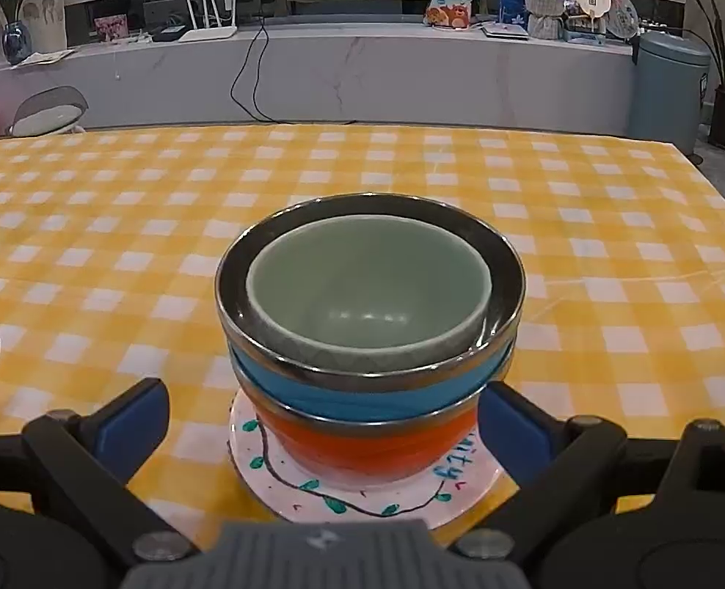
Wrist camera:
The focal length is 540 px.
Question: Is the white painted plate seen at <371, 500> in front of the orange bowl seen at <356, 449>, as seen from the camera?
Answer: no

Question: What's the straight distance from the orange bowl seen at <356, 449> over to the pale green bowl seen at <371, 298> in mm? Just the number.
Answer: 74

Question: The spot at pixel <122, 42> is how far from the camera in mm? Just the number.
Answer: 1864

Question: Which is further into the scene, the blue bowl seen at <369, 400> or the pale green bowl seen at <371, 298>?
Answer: pale green bowl

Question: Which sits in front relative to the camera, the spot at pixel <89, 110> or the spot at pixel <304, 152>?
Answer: spot at pixel <304, 152>

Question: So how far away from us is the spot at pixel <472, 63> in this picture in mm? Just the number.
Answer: 1671

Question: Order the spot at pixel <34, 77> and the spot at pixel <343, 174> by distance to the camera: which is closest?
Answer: spot at pixel <343, 174>

